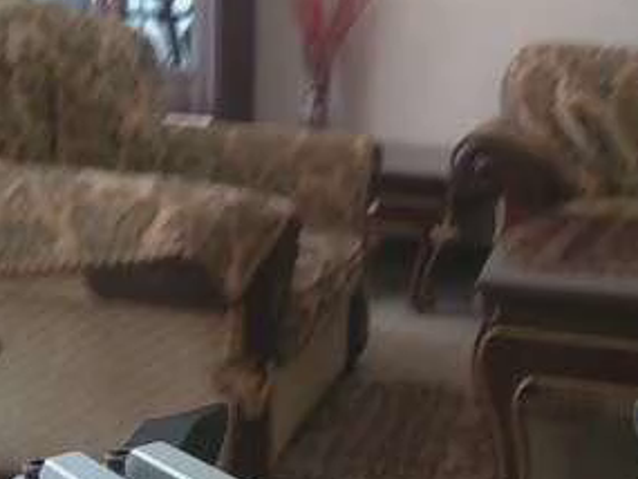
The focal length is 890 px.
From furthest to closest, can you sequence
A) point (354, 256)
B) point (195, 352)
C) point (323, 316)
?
point (354, 256) > point (323, 316) > point (195, 352)

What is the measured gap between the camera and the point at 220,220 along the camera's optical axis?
4.909 ft

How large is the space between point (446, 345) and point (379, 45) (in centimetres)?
151.7

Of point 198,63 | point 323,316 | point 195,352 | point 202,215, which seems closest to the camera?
point 202,215

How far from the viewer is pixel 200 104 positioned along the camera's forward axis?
3.615m

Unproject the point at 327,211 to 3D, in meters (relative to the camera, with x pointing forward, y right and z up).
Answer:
(2.367, 0.029, 0.074)

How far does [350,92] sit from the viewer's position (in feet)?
12.591

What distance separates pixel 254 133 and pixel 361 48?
145.9 centimetres

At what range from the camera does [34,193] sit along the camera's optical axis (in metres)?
1.581

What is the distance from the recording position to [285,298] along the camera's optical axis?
1.804 meters

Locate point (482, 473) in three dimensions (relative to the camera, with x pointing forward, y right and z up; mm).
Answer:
(1985, 372, -529)

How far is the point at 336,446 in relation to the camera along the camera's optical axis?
6.910 ft

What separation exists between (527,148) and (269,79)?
1496 millimetres

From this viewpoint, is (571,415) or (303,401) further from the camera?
(571,415)

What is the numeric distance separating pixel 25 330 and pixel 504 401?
0.929 m

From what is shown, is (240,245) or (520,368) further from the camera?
(520,368)

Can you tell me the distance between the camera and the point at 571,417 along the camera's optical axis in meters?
2.271

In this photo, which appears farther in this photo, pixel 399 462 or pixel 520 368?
pixel 399 462

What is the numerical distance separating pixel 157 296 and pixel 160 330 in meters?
0.109

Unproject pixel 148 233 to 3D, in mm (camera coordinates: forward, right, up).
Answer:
(1480, -276, 9)

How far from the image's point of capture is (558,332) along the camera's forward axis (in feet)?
5.467

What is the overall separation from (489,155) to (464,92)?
960 millimetres

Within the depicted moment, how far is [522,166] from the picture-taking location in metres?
2.788
